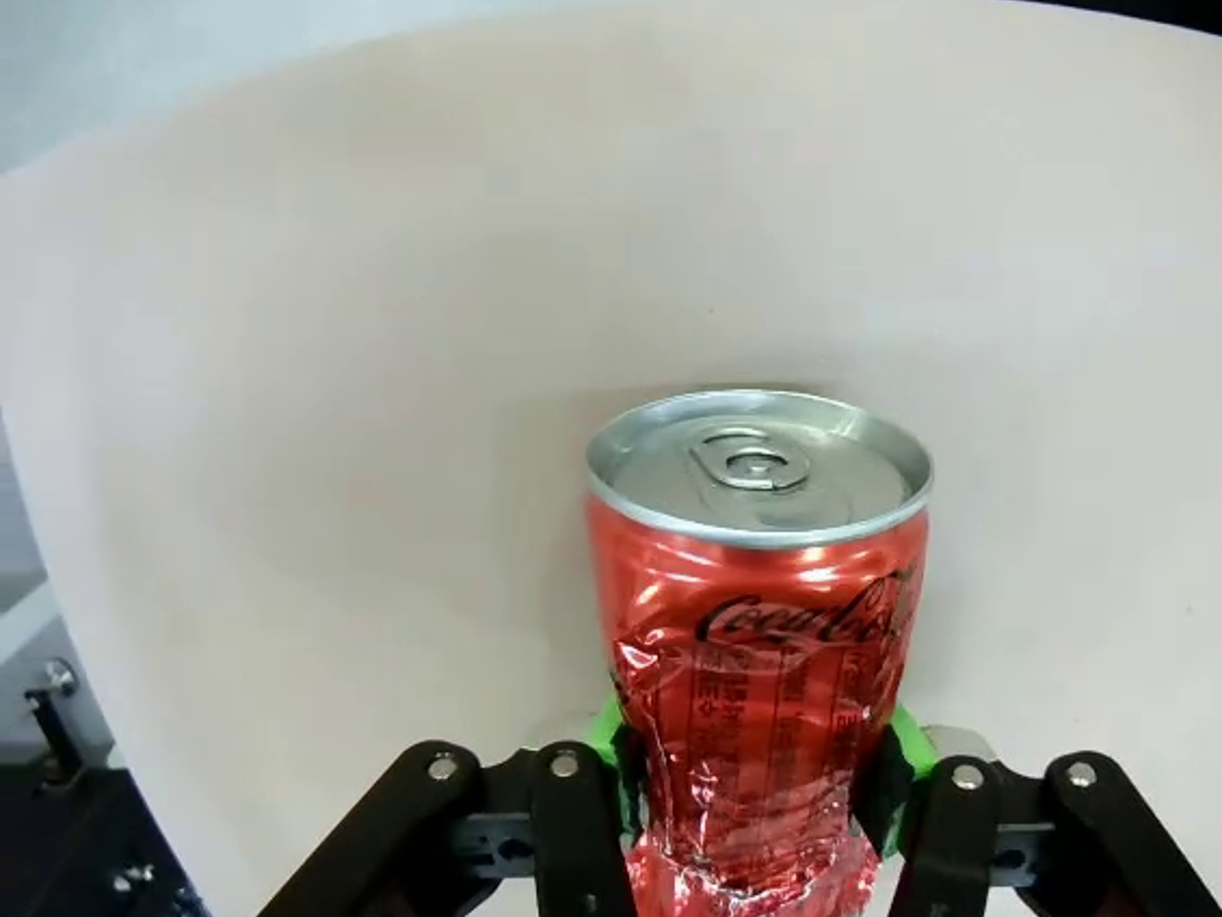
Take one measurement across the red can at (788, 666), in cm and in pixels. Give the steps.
Actual size ≈ 4.7 cm
Endpoints: (611, 666), (902, 666)
Size in the image = 902 - 611 = 291 px
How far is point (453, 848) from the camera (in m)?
0.100
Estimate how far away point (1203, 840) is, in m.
0.216
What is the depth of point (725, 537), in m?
0.106
